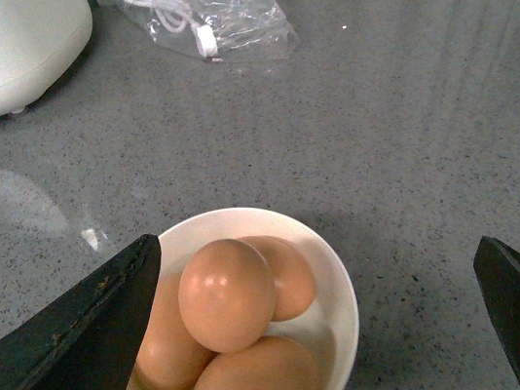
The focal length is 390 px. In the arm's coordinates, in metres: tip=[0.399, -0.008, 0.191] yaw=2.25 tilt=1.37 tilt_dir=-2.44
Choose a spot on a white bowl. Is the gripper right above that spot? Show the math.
White bowl: pixel (328, 329)
Where the gripper would land: (318, 384)
Gap right in the image ≈ 0.007 m
Gap up in the image ≈ 0.031 m
Image right, in the arm's axes = (cos(yaw), sin(yaw)) = (cos(2.25), sin(2.25)) = (-0.628, 0.778)
Image up, in the arm's axes = (-sin(yaw), cos(yaw)) = (-0.778, -0.628)
Move = gap right · image right + gap up · image up = 0.007 · (-0.628, 0.778) + 0.031 · (-0.778, -0.628) = (-0.029, -0.014) m
New position = tip + move = (0.399, -0.008) + (-0.029, -0.014) = (0.370, -0.022) m
Distance to move = √((-0.029)² + (-0.014)²) = 0.032 m
Lined up (within 0.02 m)? 0.032 ≥ 0.02, so no
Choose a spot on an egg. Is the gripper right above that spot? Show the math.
Egg: pixel (226, 285)
Where the gripper would land: (318, 384)
Gap right in the image ≈ -0.034 m
Gap up in the image ≈ 0.021 m
Image right, in the arm's axes = (cos(yaw), sin(yaw)) = (cos(2.25), sin(2.25)) = (-0.628, 0.778)
Image up, in the arm's axes = (-sin(yaw), cos(yaw)) = (-0.778, -0.628)
Move = gap right · image right + gap up · image up = -0.034 · (-0.628, 0.778) + 0.021 · (-0.778, -0.628) = (0.005, -0.040) m
New position = tip + move = (0.399, -0.008) + (0.005, -0.040) = (0.404, -0.048) m
Distance to move = √(0.005² + (-0.040)²) = 0.040 m
Lined up (within 0.02 m)? 0.040 ≥ 0.02, so no
